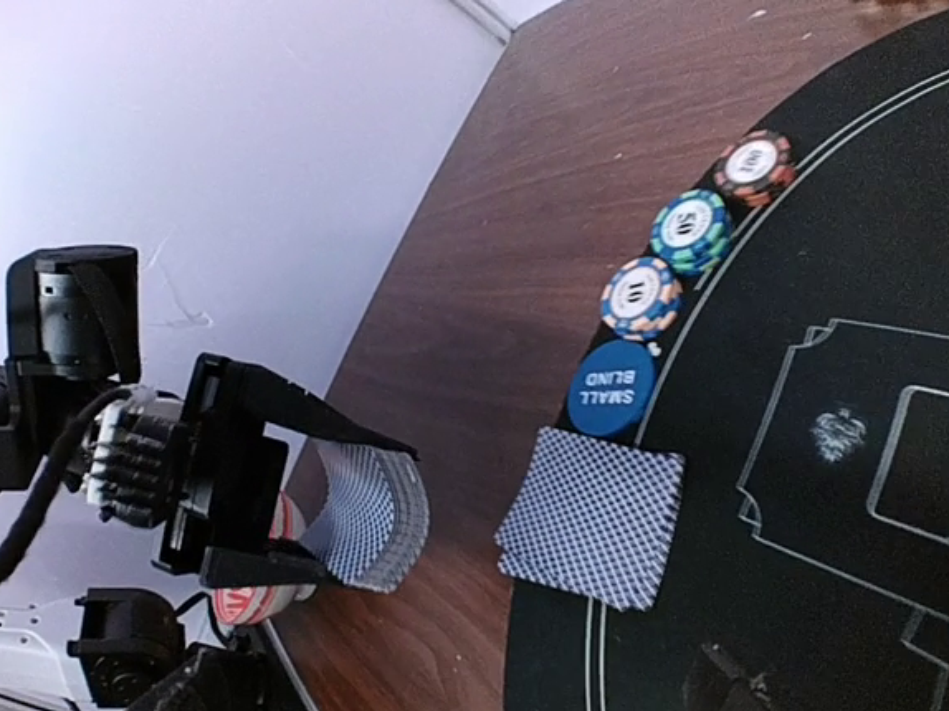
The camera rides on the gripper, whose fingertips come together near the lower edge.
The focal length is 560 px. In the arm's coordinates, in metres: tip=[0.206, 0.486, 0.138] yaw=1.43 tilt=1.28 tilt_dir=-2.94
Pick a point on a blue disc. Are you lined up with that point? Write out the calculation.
Blue disc: at (612, 387)
Spot straight below the gripper: (725, 707)
Offset right in the image ≈ -0.014 m
Offset up in the image ≈ 0.144 m
Image right, in the arm's axes = (cos(yaw), sin(yaw)) = (cos(1.43), sin(1.43)) = (0.140, 0.990)
Image up, in the arm's axes = (-sin(yaw), cos(yaw)) = (-0.990, 0.140)
Move = offset right × image right + offset up × image up = -0.014 × (0.140, 0.990) + 0.144 × (-0.990, 0.140) = (-0.145, 0.006) m
New position = tip + move = (0.206, 0.486) + (-0.145, 0.006) = (0.061, 0.492) m
Length of the move = √((-0.145)² + 0.006²) = 0.145 m
Lined up (within 0.02 m)? 0.145 ≥ 0.02, so no
